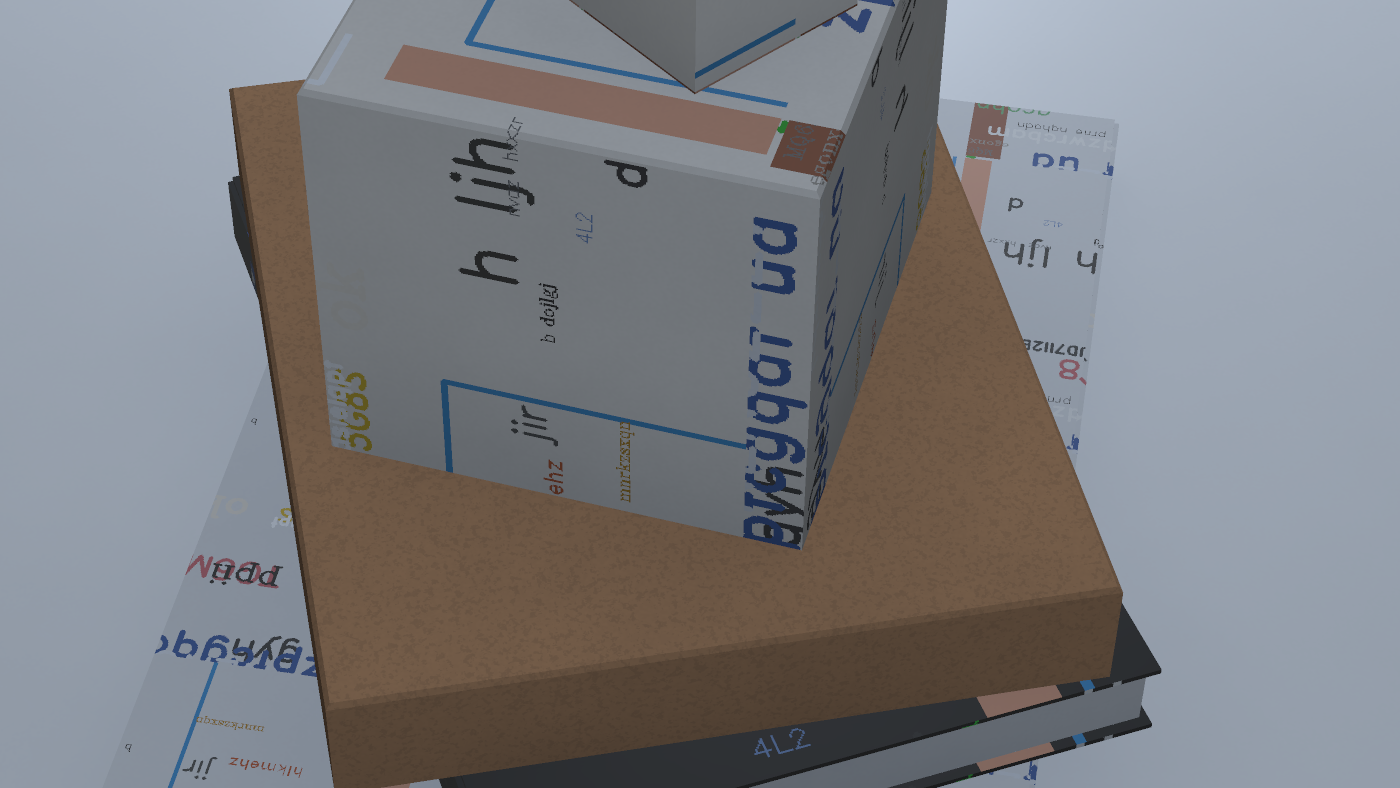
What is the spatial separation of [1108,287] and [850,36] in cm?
16.6

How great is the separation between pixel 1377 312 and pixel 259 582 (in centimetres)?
23.2

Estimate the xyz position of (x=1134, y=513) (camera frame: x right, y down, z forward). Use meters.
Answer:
(0.082, 0.022, 0.598)

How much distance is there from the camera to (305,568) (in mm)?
516

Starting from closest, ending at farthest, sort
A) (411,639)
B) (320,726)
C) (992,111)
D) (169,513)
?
(411,639) → (320,726) → (169,513) → (992,111)

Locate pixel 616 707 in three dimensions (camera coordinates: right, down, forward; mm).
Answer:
(-13, 50, 509)

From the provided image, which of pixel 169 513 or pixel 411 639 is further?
pixel 169 513

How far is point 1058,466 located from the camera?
1.750 ft

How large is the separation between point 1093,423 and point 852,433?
0.09m

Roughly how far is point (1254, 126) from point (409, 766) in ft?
0.86

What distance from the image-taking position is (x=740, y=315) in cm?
48.5

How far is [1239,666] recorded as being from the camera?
0.57 metres

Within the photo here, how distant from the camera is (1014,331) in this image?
0.56 metres

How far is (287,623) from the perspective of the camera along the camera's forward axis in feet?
1.83

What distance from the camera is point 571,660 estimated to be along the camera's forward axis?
50.2 cm

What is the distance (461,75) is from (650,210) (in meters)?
0.04

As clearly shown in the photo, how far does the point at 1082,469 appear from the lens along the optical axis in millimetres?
606

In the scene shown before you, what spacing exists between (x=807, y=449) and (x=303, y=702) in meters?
0.10

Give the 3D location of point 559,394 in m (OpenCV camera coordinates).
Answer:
(-0.022, 0.000, 0.509)

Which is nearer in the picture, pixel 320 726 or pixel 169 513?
pixel 320 726

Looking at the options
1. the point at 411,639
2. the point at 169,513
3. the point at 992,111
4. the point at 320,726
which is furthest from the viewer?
the point at 992,111

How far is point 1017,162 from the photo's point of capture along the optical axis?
647 millimetres

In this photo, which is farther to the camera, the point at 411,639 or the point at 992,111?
the point at 992,111
